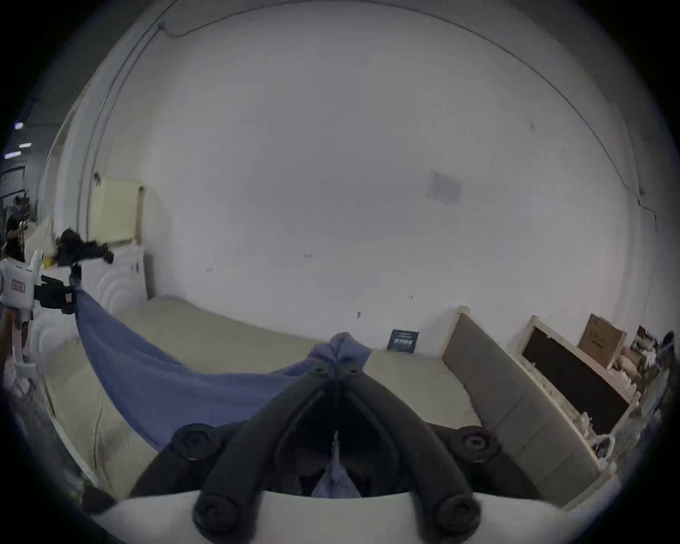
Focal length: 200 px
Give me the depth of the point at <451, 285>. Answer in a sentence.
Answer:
It's roughly 106.5 cm from the lens.
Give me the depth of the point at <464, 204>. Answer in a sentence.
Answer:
It's roughly 96.1 cm from the lens.
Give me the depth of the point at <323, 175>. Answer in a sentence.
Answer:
It's roughly 96.9 cm from the lens.
